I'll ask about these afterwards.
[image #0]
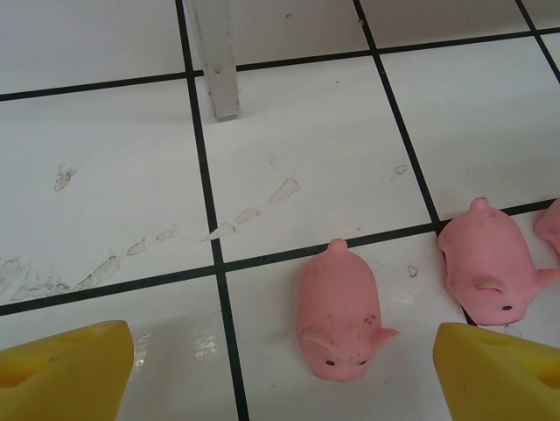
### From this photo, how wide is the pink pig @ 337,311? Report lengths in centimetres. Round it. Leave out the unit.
3

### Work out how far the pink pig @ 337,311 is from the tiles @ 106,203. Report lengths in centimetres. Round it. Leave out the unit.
11

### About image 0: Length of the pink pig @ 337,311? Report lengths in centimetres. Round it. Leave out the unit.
4

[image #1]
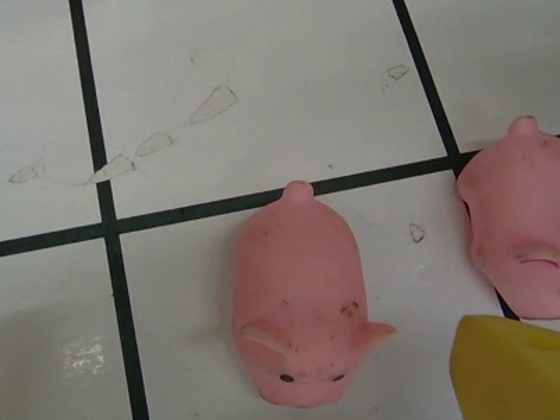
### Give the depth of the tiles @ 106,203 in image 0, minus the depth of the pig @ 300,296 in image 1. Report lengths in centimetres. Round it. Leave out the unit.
3

